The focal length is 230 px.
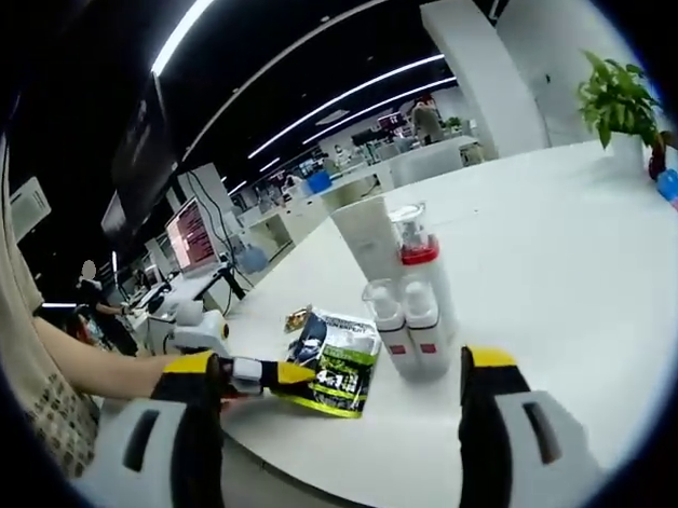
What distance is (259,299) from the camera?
2.054 feet

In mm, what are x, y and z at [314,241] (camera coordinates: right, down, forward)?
(-97, -52, 907)

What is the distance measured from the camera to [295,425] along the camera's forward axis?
21.6 centimetres

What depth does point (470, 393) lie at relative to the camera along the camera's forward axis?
0.217ft

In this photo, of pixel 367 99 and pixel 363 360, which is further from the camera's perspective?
pixel 367 99

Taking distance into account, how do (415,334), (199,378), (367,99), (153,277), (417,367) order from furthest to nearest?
(367,99) > (153,277) > (417,367) > (415,334) > (199,378)

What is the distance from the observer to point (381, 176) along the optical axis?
237.2cm

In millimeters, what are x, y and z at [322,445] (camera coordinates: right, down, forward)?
(-18, 207, 179)

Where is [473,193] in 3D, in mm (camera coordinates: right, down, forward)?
(415, -186, 595)

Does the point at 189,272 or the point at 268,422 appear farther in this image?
the point at 189,272

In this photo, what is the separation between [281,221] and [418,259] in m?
3.741

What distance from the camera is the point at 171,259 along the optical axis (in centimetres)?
380.4

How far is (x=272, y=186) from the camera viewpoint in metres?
5.179

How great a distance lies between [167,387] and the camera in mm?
60

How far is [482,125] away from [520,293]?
108.67 inches

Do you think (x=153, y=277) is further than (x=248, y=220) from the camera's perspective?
No

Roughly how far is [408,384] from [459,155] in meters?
1.154

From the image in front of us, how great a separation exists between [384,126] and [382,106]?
32.35 inches

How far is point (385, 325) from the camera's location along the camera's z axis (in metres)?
0.196

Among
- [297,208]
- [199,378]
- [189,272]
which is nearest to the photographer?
[199,378]

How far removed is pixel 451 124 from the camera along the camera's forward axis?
3984 mm

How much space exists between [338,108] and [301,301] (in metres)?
5.565

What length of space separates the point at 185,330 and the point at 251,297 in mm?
463
